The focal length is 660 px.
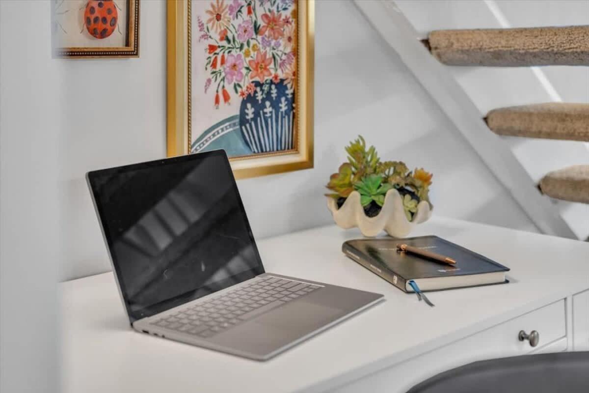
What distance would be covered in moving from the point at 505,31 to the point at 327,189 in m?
0.54

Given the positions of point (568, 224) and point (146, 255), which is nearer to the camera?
point (146, 255)

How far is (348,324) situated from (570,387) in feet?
1.06

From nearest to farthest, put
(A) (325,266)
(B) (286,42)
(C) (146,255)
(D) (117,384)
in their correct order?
(D) (117,384), (C) (146,255), (A) (325,266), (B) (286,42)

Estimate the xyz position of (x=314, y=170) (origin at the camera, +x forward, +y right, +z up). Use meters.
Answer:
(1.60, 0.05, 0.06)

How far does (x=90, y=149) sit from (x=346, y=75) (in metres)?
0.69

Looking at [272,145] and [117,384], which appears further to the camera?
[272,145]

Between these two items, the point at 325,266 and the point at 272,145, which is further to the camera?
the point at 272,145

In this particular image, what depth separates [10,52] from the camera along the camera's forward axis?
23cm

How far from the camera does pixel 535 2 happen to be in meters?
1.81

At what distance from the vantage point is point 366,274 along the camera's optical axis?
1201mm

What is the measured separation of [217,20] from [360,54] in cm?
45

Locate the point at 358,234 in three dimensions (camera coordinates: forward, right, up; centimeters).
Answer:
(150, 14, -9)

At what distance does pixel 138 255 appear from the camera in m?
1.01

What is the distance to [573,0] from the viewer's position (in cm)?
181

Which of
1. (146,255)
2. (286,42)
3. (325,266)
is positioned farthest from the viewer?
(286,42)

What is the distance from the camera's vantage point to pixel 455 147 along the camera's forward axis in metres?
1.90

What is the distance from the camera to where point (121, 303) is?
3.46 ft

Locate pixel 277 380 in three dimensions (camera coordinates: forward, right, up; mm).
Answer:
(768, -20, -214)

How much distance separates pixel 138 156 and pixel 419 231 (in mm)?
656

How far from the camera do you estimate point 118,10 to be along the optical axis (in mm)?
1182

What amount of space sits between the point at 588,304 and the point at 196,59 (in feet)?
2.82

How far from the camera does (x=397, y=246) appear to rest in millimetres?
1290
